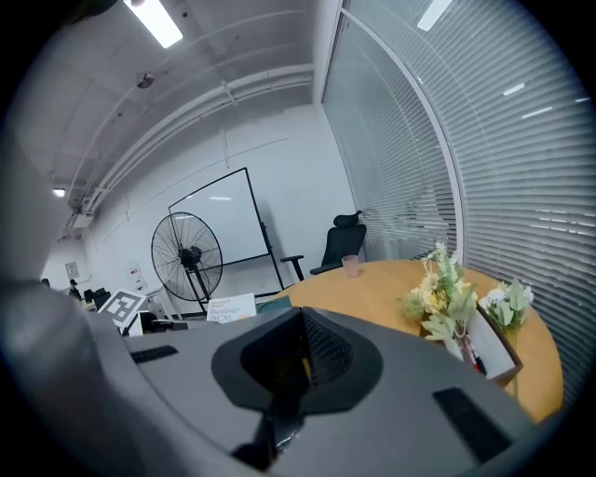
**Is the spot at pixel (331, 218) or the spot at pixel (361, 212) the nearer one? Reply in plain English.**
The spot at pixel (361, 212) sits closer.

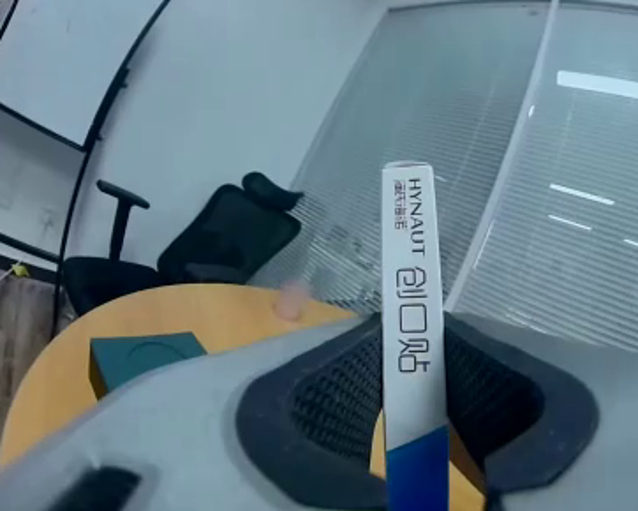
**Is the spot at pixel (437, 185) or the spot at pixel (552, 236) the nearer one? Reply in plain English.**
The spot at pixel (552, 236) sits closer.

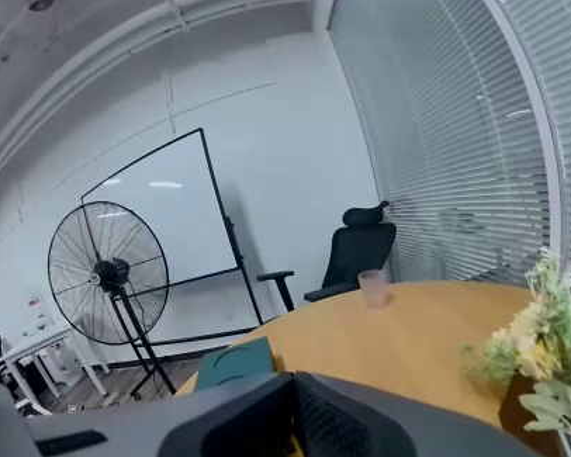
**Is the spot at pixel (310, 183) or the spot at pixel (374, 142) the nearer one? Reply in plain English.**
The spot at pixel (374, 142) sits closer.

